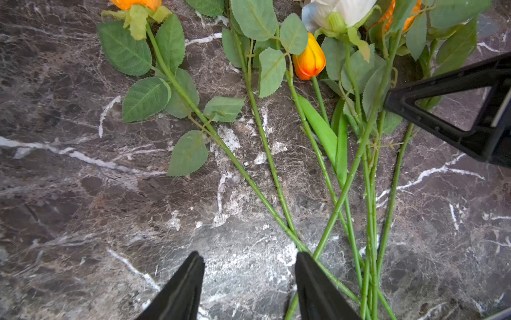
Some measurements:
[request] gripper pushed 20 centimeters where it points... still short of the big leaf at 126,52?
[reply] nope
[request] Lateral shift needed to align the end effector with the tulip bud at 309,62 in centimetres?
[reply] right: 7 centimeters
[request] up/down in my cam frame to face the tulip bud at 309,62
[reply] up
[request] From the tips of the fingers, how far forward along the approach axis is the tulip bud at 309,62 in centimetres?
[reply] 16 centimeters
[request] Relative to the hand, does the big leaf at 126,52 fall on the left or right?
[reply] left
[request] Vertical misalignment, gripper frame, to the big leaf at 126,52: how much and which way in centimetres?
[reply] up: 10 centimeters
